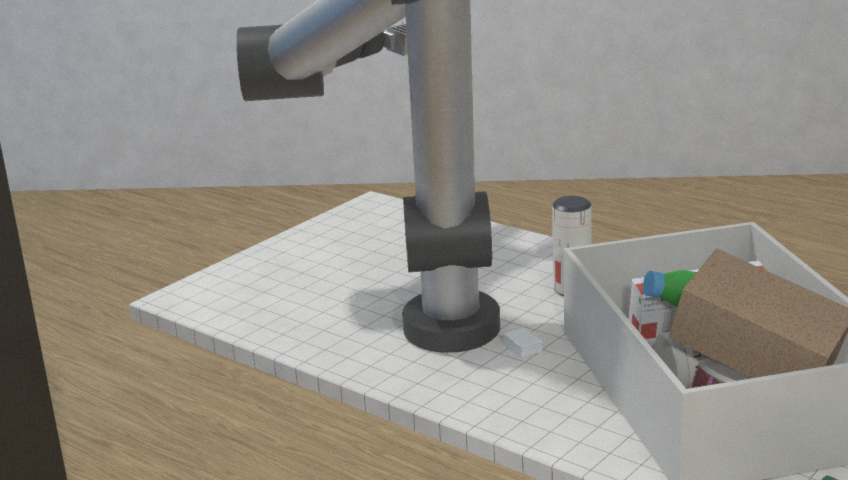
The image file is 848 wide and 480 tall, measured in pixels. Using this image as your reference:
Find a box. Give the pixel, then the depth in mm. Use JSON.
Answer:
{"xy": [757, 319], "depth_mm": 1316}

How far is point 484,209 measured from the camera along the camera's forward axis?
1564 millimetres

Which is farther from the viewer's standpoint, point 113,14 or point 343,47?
point 113,14

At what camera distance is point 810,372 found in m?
1.269

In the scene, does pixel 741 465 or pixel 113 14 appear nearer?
pixel 741 465

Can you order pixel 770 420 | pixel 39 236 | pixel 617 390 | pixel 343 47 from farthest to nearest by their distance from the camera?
pixel 39 236 > pixel 343 47 > pixel 617 390 > pixel 770 420

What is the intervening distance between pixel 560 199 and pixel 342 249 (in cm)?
38.9

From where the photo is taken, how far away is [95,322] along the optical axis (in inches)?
138.46

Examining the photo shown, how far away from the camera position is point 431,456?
279.8cm

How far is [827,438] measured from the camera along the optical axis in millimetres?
1306

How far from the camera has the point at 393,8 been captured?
1.440 m

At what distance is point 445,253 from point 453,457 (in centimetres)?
131.3

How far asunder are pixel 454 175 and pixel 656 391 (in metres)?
0.373

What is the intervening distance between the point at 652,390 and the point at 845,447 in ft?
0.688

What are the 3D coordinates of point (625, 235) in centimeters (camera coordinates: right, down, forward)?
(62.6, -1.4, 387.7)

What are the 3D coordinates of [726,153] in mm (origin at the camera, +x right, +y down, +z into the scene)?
(1034, -296, 4267)

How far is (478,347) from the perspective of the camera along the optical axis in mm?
1612

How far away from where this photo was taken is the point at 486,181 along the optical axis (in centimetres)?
437.7
